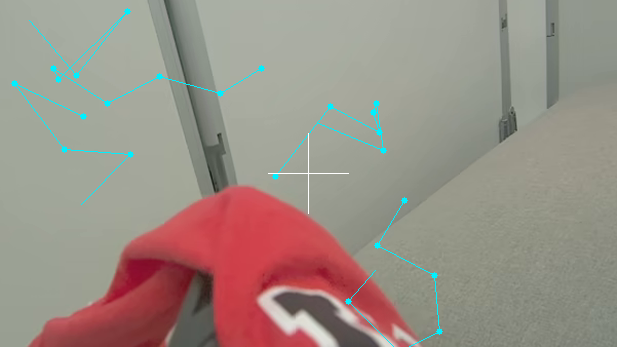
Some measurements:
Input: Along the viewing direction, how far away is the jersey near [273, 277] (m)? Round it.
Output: 0.08 m
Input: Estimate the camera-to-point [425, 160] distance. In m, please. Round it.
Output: 1.25 m
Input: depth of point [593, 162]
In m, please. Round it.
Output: 0.73 m
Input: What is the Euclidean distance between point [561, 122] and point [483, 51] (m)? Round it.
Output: 0.53 m
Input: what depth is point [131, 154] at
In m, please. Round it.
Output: 0.66 m
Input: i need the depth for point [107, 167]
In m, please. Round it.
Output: 0.64 m
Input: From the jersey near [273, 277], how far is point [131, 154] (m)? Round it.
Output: 0.63 m
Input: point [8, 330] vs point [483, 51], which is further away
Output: Point [483, 51]
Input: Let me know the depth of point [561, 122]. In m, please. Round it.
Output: 0.92 m
